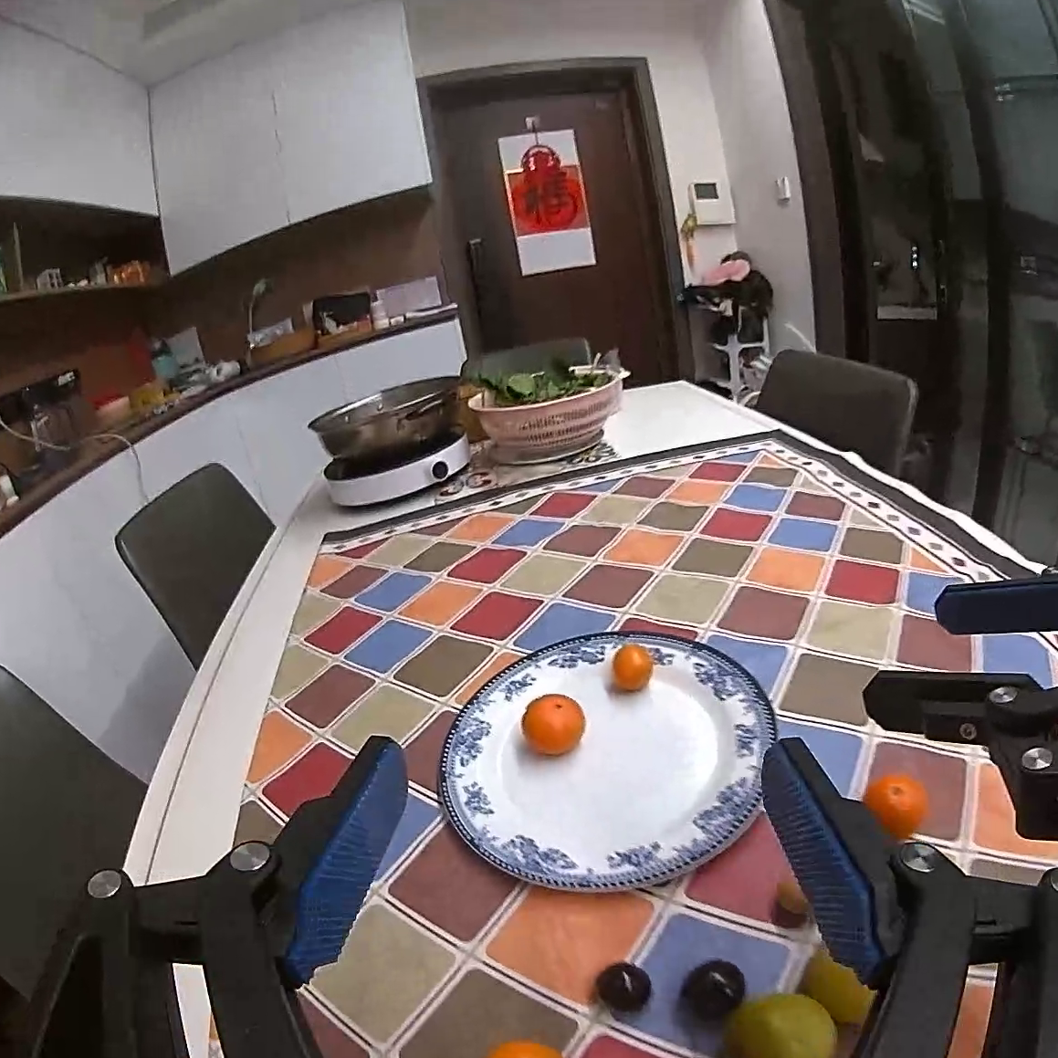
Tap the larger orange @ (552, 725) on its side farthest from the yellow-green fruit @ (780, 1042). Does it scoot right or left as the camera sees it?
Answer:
right
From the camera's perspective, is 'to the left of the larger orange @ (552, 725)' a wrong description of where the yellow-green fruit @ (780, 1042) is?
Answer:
yes
